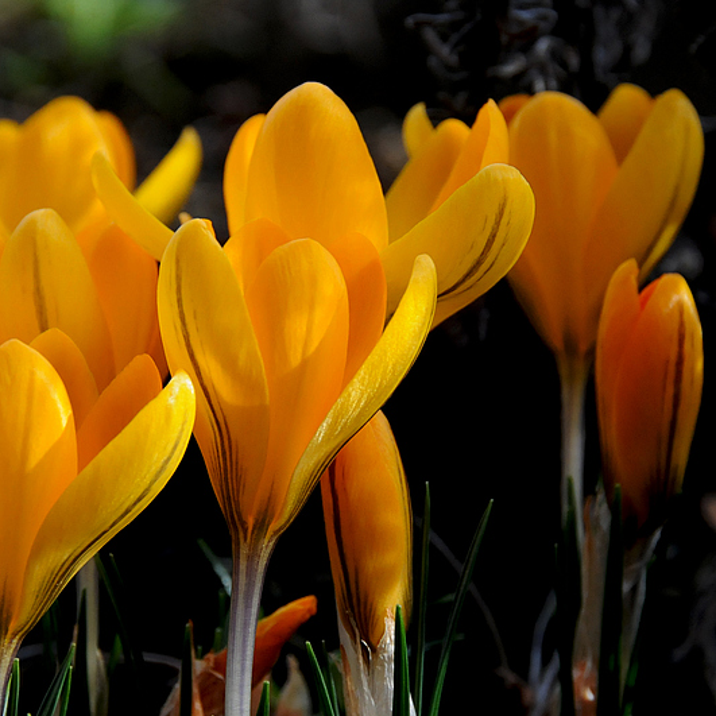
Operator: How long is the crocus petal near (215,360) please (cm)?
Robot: 3.5 cm
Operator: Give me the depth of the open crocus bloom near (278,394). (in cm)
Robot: 16.2 cm
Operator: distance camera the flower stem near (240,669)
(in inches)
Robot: 6.7 in
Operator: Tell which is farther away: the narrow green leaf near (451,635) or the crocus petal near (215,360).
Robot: The narrow green leaf
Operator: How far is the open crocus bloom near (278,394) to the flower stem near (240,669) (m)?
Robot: 0.034 m
